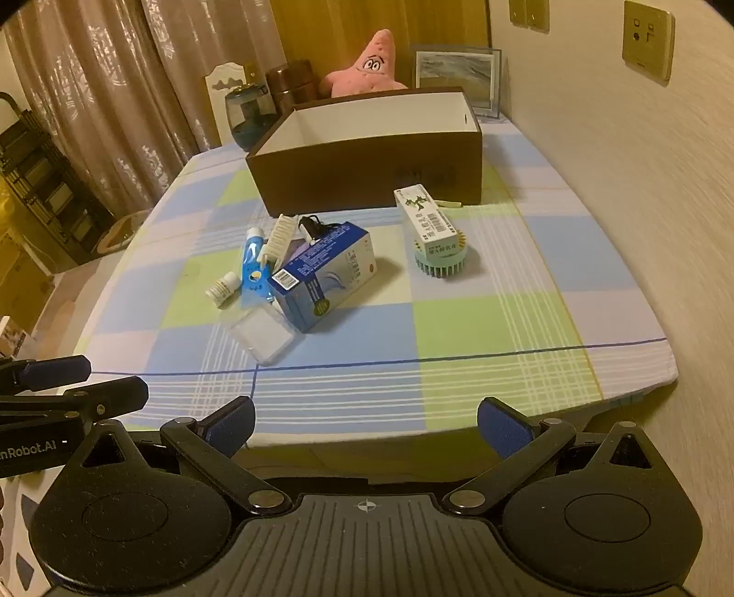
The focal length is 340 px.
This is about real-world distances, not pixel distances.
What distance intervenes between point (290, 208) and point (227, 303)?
0.627 feet

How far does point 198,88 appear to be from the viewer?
4.327 feet

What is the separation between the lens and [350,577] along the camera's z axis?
1.54 inches

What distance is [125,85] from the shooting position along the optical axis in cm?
118.1

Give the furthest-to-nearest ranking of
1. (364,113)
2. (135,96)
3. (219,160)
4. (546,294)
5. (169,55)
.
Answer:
(135,96) → (169,55) → (219,160) → (364,113) → (546,294)

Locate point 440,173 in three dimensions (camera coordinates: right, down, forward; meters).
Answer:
(0.103, -0.202, 0.443)

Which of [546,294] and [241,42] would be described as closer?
[546,294]

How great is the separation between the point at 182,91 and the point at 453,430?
192.2 centimetres

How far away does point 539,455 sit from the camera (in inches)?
2.72

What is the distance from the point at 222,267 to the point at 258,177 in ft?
0.490

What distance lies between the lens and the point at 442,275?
1.311ft

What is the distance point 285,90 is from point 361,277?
1.818 ft

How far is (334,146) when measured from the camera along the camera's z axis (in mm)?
429

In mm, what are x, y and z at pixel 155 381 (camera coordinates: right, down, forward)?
(-271, 80, 377)

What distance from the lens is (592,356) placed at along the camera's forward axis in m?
0.300

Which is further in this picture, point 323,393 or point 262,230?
point 262,230

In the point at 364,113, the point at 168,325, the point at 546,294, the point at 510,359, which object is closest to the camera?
the point at 510,359

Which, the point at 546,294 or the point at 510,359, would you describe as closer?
the point at 510,359

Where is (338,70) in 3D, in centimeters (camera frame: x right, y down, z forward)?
(-6.6, -58.7, 66.2)

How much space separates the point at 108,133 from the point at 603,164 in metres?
2.288

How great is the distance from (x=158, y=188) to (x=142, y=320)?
1.816 m

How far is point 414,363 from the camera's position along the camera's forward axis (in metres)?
0.338

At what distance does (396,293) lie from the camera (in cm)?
39.8
